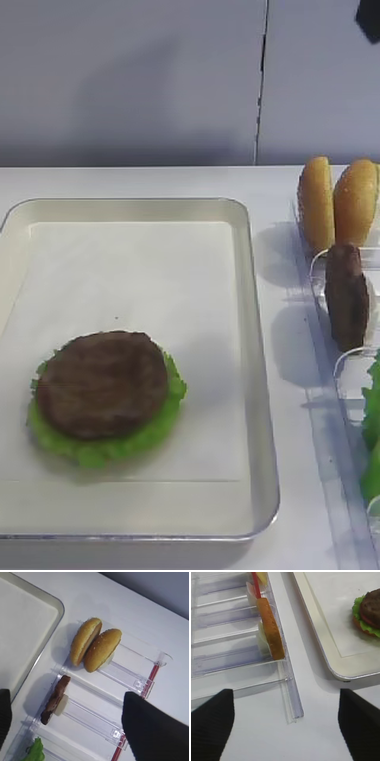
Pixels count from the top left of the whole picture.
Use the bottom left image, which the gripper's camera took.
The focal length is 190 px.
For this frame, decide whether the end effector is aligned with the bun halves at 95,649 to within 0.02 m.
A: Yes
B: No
B
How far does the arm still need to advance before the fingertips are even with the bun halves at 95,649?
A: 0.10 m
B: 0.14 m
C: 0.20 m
C
